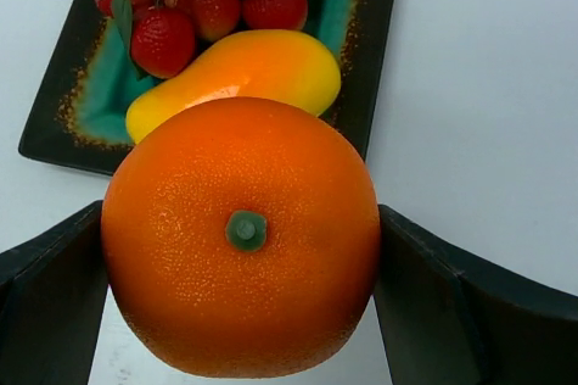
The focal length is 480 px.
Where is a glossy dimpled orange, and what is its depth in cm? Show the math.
Location: (219, 184)
Opposite edges: (240, 98), (240, 377)
Size in the image = 377 - 98 = 279 px
Physical size ≈ 6.6 cm
Distance = focal length * physical size / size in the image = 480 * 6.6 / 279 = 11.4 cm
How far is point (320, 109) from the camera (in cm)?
25.9
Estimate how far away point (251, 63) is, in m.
0.250
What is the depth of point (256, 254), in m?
0.101
